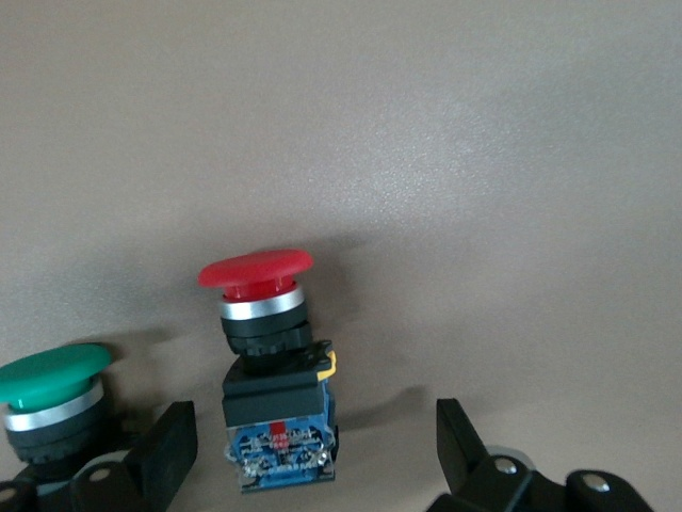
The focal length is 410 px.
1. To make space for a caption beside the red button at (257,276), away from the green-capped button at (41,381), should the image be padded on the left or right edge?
Right
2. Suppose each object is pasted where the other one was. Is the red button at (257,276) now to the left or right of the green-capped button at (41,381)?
Left
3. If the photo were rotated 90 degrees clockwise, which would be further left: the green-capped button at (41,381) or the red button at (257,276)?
The green-capped button
